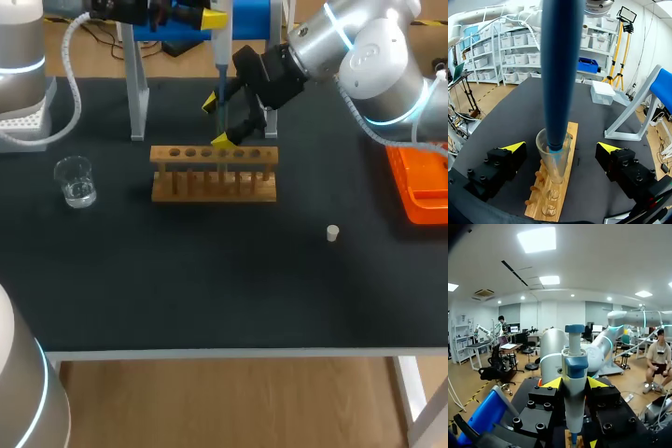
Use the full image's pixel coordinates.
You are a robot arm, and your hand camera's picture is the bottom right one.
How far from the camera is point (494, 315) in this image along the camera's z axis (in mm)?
5145

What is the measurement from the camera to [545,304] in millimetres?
5120

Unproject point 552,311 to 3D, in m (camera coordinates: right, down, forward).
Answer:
(-0.400, -1.295, 5.146)

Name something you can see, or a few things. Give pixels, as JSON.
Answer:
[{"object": "white-and-blue pipette", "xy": [575, 363]}]

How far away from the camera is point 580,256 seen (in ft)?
5.106

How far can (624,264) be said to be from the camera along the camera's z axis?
1434 mm

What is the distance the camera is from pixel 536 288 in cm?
356.6

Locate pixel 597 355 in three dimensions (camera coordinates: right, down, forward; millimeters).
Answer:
(117, 63, 293)

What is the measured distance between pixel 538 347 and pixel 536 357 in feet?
2.055

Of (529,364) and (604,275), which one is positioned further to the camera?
(604,275)

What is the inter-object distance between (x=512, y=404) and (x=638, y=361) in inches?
147.33

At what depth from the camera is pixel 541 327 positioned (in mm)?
5284

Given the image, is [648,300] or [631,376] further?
[648,300]

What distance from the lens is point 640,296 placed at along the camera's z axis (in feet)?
9.698

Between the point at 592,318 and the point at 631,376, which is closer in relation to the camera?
the point at 631,376

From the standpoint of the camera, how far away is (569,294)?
4.169 meters

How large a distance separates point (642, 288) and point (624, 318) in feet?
11.509

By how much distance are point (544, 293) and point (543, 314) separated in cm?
138.1
